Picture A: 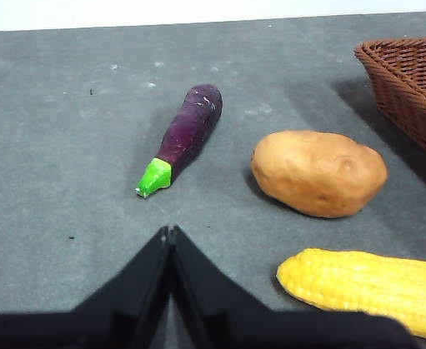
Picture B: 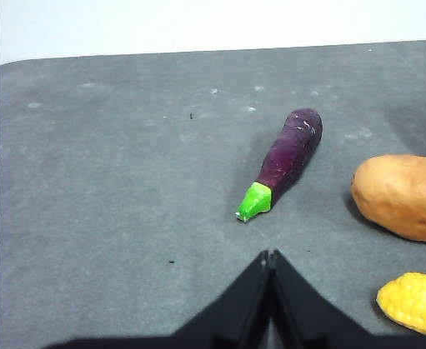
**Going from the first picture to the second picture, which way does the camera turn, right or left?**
left

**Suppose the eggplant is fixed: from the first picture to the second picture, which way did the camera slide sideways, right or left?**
left

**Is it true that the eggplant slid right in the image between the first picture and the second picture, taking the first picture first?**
yes

